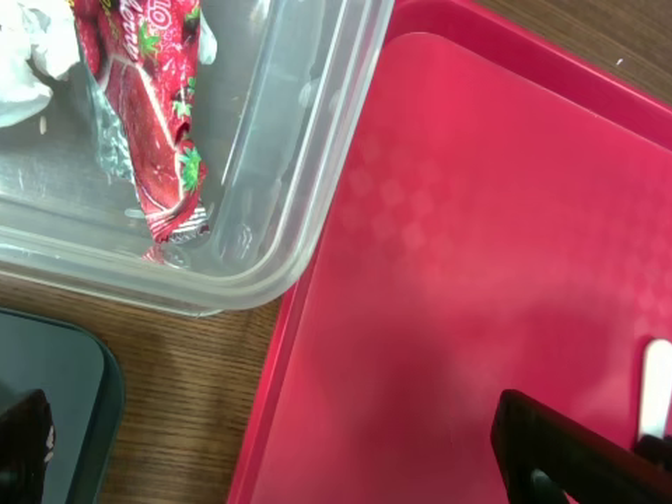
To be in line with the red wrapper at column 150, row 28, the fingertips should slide 4.7 cm to the left.
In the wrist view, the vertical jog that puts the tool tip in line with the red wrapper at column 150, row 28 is 7.3 cm up.
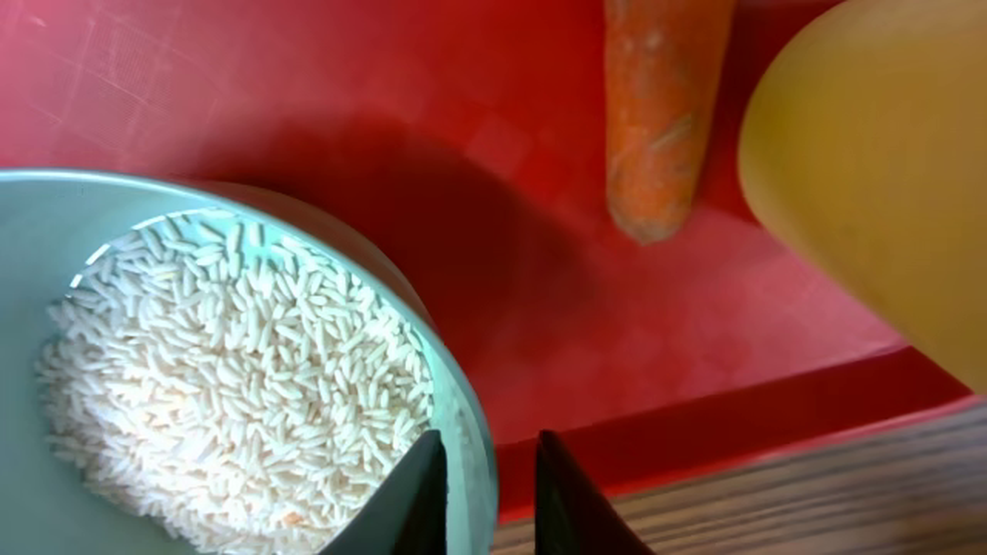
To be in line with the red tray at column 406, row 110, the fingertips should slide 1.8 cm to the left.
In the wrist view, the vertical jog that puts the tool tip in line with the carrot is 7.3 cm up.
